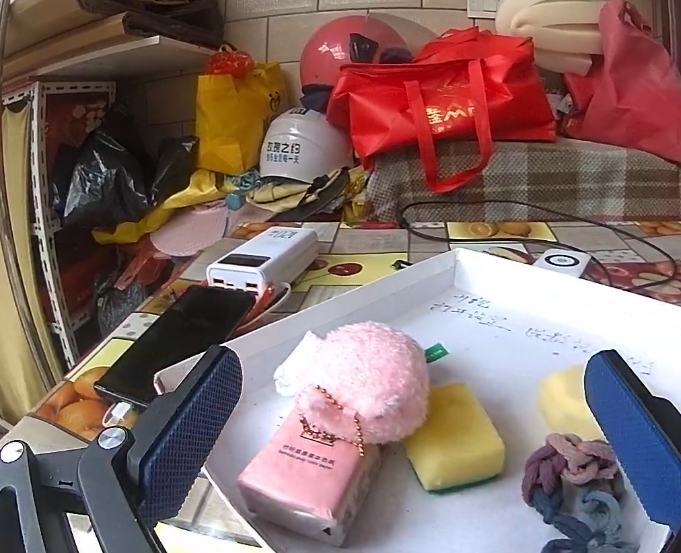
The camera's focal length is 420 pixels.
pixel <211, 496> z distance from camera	187 mm
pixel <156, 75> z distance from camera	994 mm
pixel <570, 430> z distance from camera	185 mm
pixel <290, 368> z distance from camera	236 mm
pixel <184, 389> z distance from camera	93 mm
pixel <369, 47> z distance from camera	735 mm
